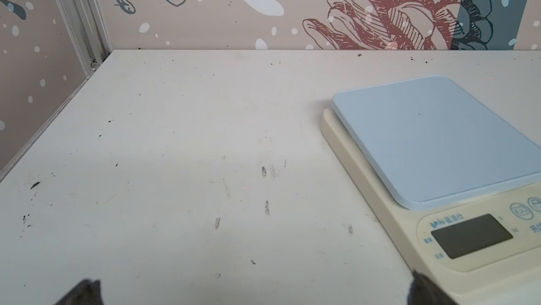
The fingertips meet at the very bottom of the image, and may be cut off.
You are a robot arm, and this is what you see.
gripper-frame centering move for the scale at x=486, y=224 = Right by 0.157 m, down by 0.063 m
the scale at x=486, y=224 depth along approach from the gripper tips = 0.089 m
